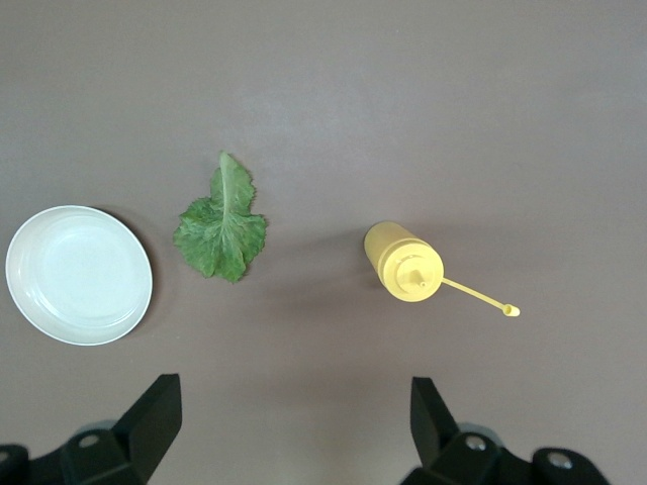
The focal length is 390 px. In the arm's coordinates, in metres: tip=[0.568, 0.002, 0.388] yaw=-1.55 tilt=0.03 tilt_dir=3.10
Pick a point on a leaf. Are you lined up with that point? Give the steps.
Leaf: at (218, 236)
Going straight down, the gripper lands at: (316, 244)
Gap right in the picture ≈ -0.132 m
Gap up in the picture ≈ 0.016 m
Picture right, in the arm's axes = (cos(yaw), sin(yaw)) = (cos(-1.55), sin(-1.55)) = (0.021, -1.000)
Picture up, in the arm's axes = (-sin(yaw), cos(yaw)) = (1.000, 0.021)
Move = gap right × picture right + gap up × picture up = -0.132 × (0.021, -1.000) + 0.016 × (1.000, 0.021) = (0.013, 0.132) m
Target = tip + move = (0.568, 0.002) + (0.013, 0.132) = (0.581, 0.134) m
Length of the move = √(0.013² + 0.132²) = 0.133 m
Lined up (within 0.02 m)? 0.133 ≥ 0.02, so no
